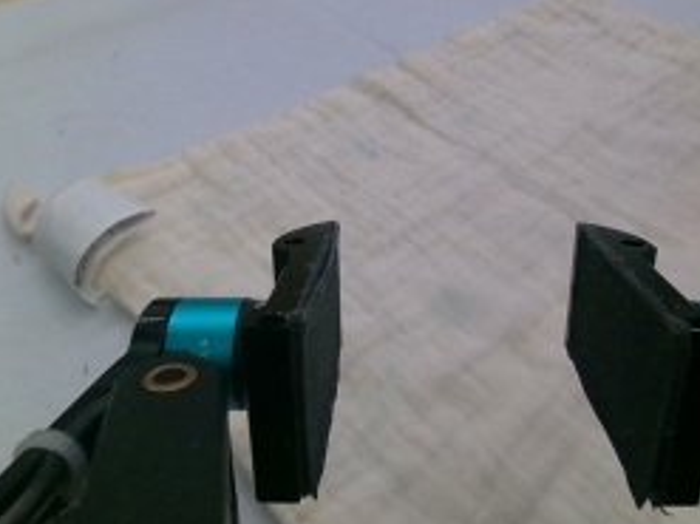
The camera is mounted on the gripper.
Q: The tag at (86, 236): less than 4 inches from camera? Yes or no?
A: no
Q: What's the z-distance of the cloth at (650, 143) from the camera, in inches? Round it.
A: roughly 10 inches
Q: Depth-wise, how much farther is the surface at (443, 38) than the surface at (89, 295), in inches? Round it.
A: roughly 4 inches
